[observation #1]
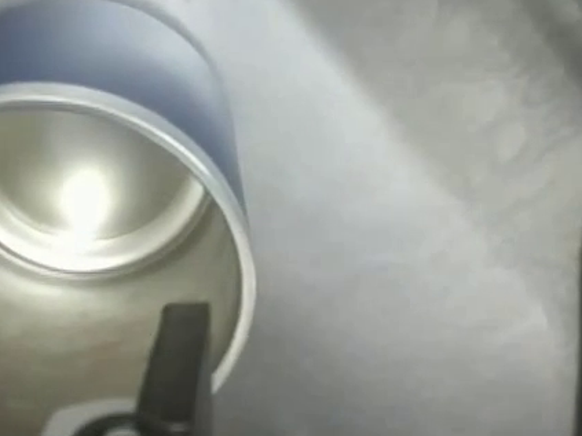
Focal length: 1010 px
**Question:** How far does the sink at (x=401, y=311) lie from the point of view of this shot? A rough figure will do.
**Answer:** about 334 millimeters

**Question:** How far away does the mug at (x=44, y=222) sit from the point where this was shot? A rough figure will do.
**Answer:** about 311 millimeters

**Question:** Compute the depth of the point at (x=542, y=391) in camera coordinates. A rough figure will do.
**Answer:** about 350 millimeters

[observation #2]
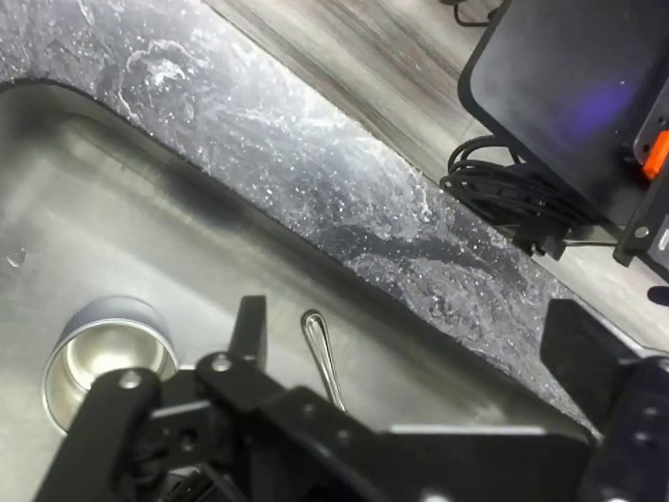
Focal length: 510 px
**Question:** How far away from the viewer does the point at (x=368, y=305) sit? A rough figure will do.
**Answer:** about 486 millimeters

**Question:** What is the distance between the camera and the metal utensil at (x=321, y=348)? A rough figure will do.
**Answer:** about 486 millimeters

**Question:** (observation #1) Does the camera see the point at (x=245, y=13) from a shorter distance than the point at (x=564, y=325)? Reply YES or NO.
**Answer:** YES

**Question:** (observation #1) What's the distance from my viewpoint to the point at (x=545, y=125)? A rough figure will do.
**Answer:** about 310 millimeters

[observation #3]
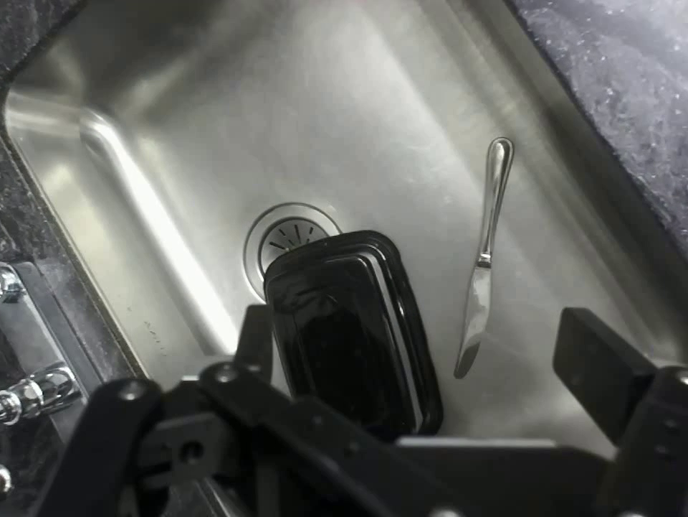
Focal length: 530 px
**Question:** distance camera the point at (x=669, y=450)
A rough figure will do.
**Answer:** about 88 millimeters

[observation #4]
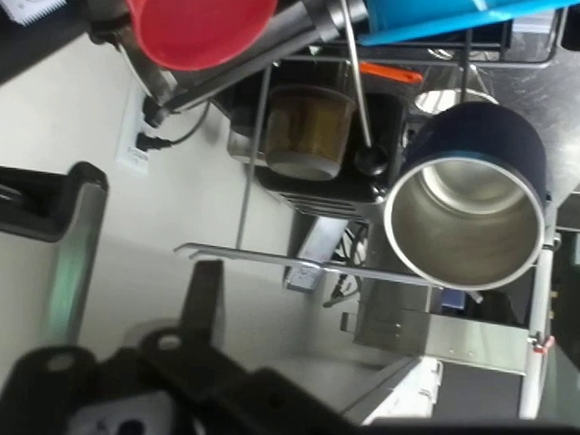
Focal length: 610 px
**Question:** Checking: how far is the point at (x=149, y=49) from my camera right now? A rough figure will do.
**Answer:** about 316 millimeters

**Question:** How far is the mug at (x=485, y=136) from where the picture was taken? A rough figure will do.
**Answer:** about 361 millimeters

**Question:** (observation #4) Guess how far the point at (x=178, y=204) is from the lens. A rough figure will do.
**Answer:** about 856 millimeters

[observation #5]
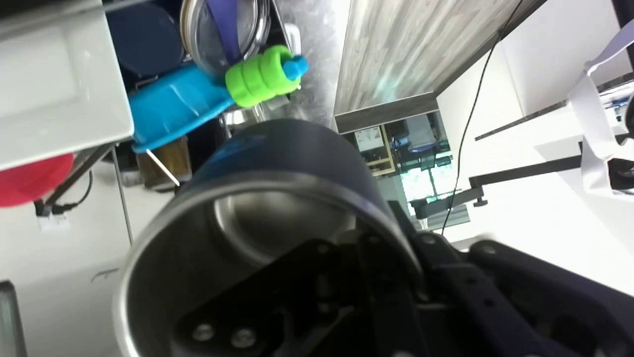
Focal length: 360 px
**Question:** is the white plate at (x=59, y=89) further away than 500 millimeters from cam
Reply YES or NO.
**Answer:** NO

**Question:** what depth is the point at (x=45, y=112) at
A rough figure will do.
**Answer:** about 256 millimeters

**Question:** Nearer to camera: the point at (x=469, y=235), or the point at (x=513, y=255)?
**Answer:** the point at (x=513, y=255)

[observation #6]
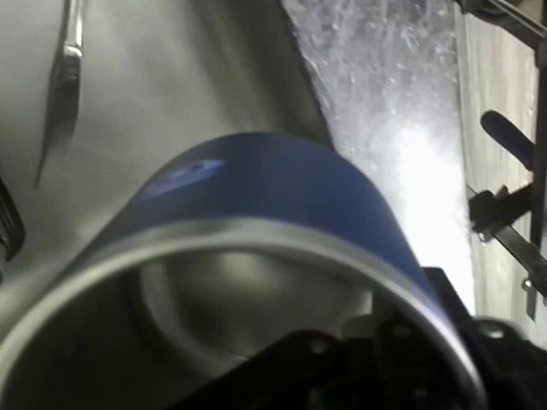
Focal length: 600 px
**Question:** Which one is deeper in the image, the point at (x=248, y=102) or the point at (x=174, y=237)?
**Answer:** the point at (x=248, y=102)

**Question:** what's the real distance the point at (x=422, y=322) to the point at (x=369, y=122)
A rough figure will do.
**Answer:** about 246 millimeters

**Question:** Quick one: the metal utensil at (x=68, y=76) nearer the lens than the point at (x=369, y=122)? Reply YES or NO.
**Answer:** NO

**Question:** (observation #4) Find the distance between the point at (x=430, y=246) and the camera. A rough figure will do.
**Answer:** about 405 millimeters

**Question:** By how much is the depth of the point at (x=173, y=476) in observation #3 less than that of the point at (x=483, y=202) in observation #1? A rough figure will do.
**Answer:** 208 millimeters

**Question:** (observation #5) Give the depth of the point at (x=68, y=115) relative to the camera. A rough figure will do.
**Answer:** about 253 millimeters

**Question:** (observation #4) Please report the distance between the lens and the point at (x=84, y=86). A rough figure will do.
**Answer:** about 633 millimeters

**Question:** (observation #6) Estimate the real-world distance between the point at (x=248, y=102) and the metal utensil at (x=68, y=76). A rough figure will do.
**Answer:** about 129 millimeters

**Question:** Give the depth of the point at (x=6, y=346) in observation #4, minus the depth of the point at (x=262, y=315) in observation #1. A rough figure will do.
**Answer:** -50 millimeters

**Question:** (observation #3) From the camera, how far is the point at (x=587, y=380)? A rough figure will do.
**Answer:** about 147 millimeters

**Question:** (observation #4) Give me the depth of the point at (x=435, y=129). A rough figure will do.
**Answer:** about 386 millimeters

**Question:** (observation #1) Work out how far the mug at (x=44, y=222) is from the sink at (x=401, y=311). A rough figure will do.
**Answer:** about 118 millimeters

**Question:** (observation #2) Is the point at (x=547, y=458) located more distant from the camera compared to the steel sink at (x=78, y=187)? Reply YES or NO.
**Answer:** NO

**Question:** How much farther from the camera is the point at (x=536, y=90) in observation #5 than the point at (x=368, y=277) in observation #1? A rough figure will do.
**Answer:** 2744 millimeters

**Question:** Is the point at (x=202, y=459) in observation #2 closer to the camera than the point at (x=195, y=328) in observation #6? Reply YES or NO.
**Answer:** YES

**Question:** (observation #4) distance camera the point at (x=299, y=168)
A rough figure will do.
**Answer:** about 783 millimeters

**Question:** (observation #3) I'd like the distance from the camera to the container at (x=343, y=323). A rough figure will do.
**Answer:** about 507 millimeters

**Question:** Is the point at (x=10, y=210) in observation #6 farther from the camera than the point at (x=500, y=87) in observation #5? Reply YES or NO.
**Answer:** NO

